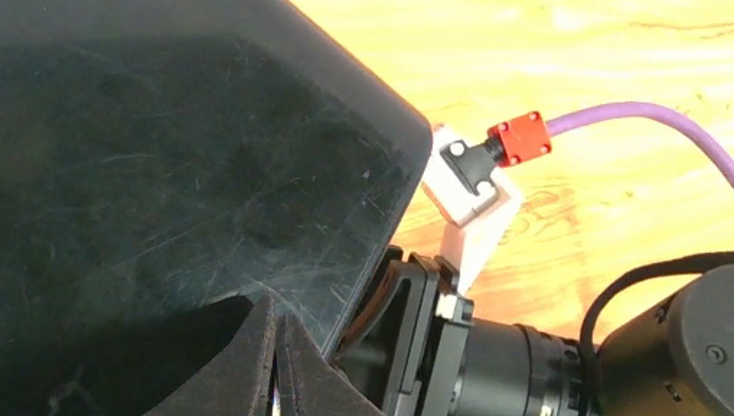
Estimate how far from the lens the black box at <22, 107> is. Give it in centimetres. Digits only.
12.7
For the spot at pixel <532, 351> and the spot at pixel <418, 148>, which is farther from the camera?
spot at pixel <532, 351>
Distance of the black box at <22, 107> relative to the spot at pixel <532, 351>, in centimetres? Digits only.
21.6
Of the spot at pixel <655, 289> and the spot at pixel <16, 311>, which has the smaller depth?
spot at pixel <16, 311>
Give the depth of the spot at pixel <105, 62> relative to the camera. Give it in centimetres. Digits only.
13.8
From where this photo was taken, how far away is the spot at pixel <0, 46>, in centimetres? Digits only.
12.7
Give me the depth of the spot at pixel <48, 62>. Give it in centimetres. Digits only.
13.1
